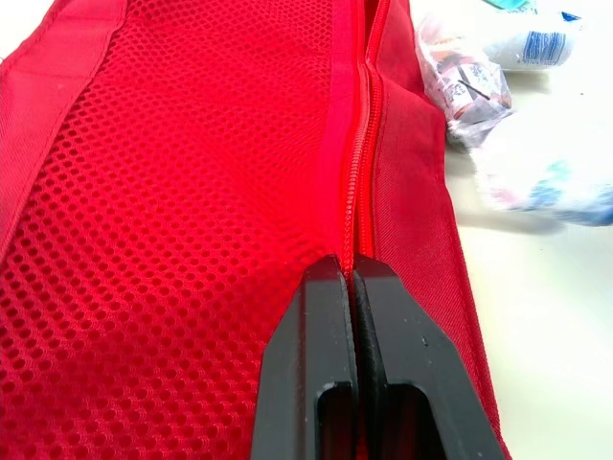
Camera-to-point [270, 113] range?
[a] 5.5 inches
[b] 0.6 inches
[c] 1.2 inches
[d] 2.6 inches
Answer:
a
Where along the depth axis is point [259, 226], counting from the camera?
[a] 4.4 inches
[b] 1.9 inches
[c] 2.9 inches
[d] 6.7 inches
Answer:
a
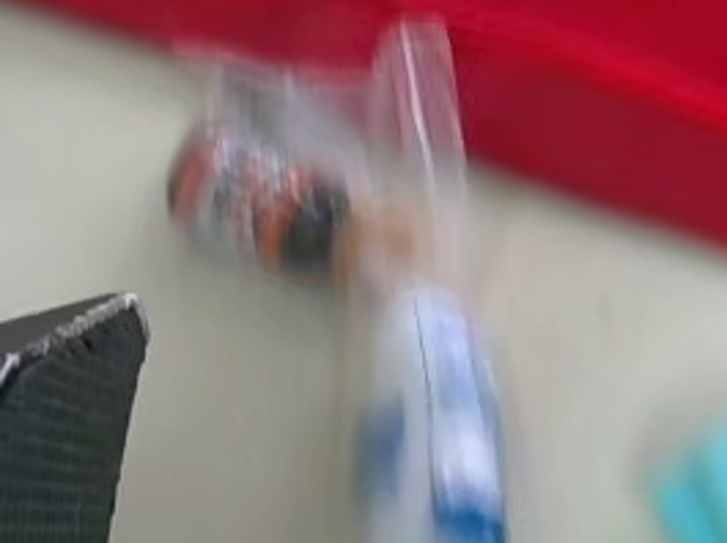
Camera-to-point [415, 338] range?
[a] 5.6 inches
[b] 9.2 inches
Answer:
b
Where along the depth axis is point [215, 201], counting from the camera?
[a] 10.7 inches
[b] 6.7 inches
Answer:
a
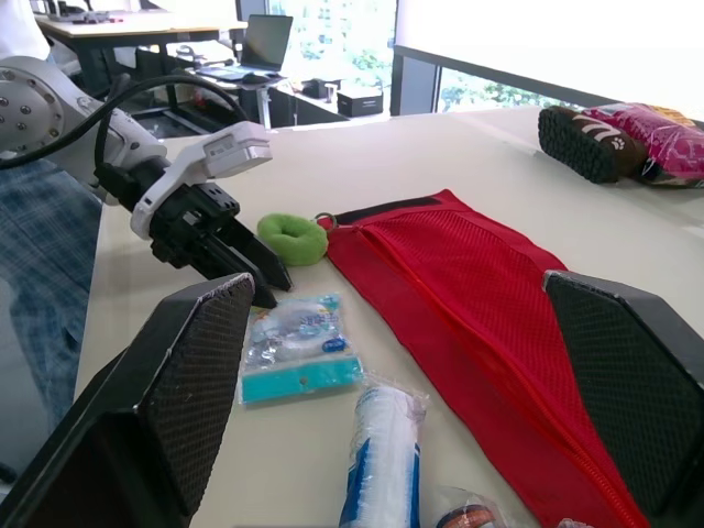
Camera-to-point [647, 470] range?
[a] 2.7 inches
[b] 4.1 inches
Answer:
a
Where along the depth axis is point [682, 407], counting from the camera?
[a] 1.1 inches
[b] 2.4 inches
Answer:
b
